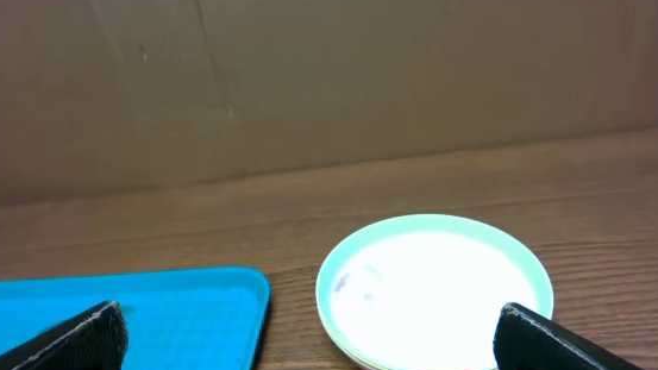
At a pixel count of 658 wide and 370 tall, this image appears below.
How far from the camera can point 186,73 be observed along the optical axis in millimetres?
566

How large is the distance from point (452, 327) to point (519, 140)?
38.8cm

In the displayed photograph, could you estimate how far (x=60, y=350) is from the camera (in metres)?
0.069

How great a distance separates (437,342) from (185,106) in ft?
1.607

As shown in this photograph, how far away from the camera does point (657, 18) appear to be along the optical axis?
50.4 cm

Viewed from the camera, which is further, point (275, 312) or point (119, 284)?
point (119, 284)

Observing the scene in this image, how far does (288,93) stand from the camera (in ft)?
1.882

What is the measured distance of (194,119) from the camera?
601 millimetres

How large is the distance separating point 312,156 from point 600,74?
0.419 metres

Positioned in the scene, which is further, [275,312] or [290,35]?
[290,35]

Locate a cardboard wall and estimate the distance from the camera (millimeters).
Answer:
[287, 64], 554 millimeters

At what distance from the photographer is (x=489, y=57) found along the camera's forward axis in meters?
0.536

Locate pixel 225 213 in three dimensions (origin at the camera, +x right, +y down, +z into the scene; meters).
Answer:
(-0.148, 0.040, 0.543)

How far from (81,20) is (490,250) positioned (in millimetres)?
613

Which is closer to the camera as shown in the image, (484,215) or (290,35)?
(484,215)

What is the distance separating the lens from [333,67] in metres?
0.552

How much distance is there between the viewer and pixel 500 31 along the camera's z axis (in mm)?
520

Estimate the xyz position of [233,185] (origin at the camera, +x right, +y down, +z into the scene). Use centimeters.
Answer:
(-15.6, 0.0, 62.3)
